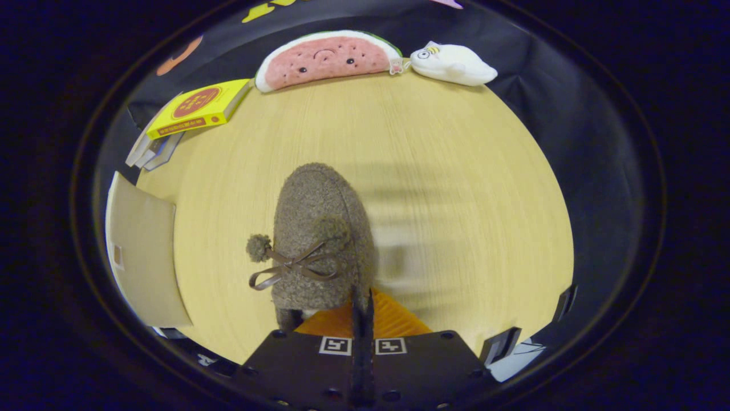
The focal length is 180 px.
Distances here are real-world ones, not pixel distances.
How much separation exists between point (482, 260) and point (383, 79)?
40.5 centimetres

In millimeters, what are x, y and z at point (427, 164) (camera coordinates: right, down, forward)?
(73, -66, 223)

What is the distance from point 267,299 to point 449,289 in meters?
0.209

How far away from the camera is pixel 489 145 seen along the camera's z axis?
0.238 meters

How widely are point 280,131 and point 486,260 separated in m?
0.353

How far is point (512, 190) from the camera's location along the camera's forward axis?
8.38 inches

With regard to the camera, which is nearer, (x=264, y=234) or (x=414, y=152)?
(x=264, y=234)

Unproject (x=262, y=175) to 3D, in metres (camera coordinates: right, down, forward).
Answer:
(-0.144, -0.051, 0.212)

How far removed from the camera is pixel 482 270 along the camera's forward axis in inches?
6.99

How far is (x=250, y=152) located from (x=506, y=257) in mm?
400

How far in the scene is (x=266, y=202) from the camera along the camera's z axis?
0.201 metres

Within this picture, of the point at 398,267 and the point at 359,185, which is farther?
the point at 359,185

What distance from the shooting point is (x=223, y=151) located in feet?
0.736

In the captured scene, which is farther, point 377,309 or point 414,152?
point 414,152

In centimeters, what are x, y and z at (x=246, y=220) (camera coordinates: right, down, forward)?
(-15.6, 1.6, 19.3)

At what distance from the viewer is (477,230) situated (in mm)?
194

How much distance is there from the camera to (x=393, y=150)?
0.227 m

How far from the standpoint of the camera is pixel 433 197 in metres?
0.208

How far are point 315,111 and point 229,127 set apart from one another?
188 millimetres

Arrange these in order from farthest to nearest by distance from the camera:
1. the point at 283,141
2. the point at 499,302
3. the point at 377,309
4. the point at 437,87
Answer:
the point at 437,87 > the point at 283,141 > the point at 499,302 > the point at 377,309

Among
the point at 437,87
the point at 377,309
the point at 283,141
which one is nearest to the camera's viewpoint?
the point at 377,309

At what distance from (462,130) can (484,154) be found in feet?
0.192

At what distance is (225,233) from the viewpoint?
7.29 inches
